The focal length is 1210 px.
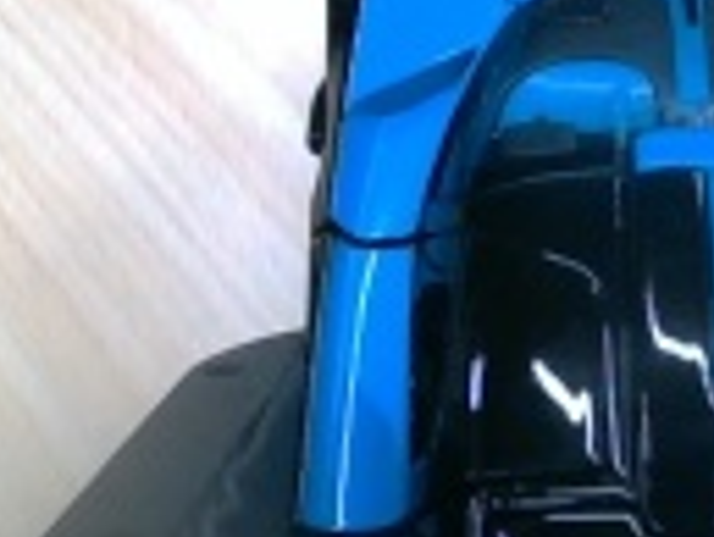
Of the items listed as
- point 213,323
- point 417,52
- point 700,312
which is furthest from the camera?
point 213,323

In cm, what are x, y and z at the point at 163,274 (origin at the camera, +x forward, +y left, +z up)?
(15.0, 2.2, -0.1)

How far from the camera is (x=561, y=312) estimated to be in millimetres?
76

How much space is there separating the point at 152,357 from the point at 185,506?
0.240ft

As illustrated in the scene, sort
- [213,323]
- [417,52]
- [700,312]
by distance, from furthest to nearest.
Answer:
[213,323] > [417,52] > [700,312]

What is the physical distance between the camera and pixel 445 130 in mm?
92

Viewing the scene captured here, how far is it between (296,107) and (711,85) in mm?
78

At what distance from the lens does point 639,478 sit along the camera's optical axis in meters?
0.069

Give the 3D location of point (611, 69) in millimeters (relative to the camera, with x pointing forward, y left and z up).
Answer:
(89, -19, 15)

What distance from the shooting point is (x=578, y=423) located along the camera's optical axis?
2.83 inches

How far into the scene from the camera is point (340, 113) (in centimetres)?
9.5

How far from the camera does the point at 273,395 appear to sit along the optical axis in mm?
86

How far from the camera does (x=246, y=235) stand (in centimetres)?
15.0

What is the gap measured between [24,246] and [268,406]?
79 millimetres

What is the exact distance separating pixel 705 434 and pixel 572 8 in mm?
40

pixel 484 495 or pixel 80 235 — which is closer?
pixel 484 495

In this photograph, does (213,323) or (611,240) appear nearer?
(611,240)

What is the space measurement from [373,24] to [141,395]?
6.2 cm

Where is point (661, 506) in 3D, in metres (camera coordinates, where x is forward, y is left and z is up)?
(0.068, -0.018, -0.014)

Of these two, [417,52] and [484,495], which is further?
[417,52]

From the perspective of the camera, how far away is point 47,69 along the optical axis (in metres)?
0.168

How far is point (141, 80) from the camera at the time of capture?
0.537ft
